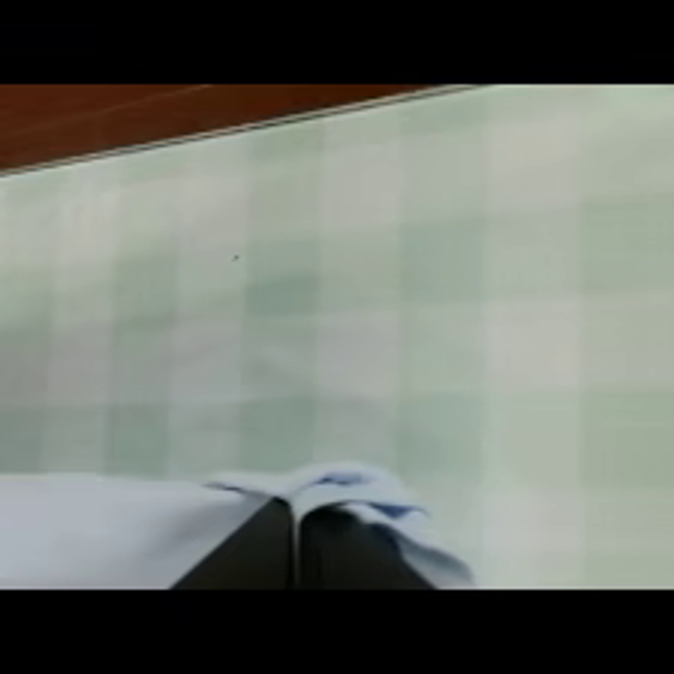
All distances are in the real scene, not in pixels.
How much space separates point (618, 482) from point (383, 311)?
0.413 feet

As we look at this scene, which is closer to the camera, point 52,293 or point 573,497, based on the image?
point 573,497

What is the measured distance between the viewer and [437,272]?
0.32 m

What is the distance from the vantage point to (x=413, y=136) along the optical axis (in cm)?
33.1

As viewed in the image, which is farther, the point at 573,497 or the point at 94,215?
the point at 94,215

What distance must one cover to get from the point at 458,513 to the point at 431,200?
0.478 ft

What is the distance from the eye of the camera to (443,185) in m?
0.32

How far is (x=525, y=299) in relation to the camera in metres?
0.31

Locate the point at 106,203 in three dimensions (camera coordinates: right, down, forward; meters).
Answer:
(-0.105, -0.098, 0.392)

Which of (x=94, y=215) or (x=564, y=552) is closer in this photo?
(x=564, y=552)

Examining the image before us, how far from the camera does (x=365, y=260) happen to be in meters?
0.33

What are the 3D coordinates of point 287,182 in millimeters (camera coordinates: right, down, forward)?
(-3, -99, 351)

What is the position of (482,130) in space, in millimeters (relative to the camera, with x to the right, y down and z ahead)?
(88, -113, 320)

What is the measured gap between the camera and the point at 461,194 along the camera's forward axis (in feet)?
1.05

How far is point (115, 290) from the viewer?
1.259 feet

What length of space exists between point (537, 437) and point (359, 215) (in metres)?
0.13

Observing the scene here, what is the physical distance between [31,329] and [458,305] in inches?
9.59

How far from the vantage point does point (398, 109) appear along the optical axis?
0.33 metres

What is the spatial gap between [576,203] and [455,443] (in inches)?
4.65

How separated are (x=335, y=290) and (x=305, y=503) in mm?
176

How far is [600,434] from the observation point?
0.953ft
